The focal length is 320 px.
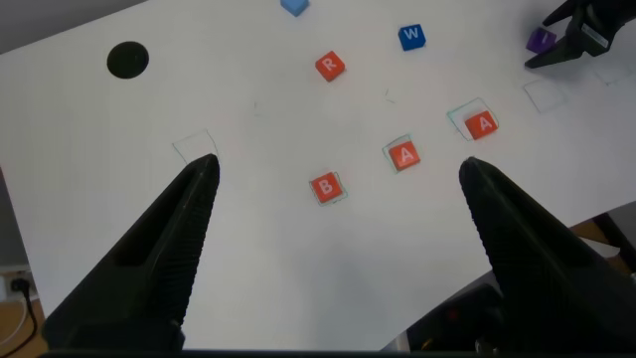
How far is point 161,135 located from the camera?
433 mm

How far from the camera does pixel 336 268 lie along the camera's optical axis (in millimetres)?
404

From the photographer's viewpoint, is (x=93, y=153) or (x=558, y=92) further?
(x=558, y=92)

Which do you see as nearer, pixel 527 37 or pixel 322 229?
pixel 322 229

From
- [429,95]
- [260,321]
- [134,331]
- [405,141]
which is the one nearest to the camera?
[134,331]

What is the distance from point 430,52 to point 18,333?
4.773 feet

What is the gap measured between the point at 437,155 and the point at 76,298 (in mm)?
434

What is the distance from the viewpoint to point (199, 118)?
0.438 m

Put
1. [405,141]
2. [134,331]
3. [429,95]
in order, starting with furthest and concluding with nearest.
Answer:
[429,95]
[405,141]
[134,331]

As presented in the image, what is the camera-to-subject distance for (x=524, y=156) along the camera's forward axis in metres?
0.440

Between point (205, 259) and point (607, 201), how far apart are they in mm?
541

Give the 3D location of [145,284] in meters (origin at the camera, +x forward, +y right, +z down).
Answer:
(0.071, -0.037, 0.024)

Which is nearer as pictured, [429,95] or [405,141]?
[405,141]

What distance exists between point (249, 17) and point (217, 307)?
0.404 m

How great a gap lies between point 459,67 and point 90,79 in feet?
1.725

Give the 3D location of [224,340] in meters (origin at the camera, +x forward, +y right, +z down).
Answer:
(0.384, -0.106, 0.196)

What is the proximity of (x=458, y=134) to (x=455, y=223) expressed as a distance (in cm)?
12.3

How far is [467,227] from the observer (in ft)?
1.374

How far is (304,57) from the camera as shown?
1.509 ft

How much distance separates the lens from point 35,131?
1.413 feet

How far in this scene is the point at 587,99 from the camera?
1.508ft

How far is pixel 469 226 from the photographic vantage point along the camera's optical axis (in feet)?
1.375

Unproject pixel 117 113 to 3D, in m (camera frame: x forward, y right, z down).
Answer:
(0.438, -0.267, -0.088)
